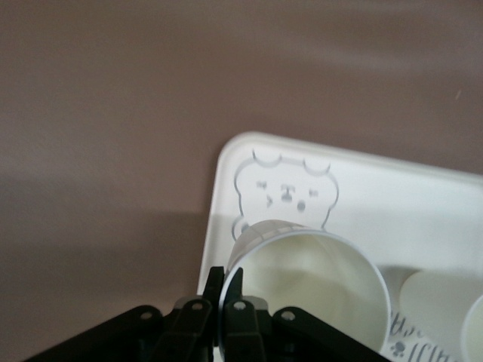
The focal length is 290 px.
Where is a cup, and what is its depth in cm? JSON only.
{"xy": [443, 301], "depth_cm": 24.3}
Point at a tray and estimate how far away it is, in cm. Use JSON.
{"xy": [413, 215], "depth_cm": 29.6}
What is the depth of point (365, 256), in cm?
15.9
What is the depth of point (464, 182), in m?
0.308
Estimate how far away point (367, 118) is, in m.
0.294
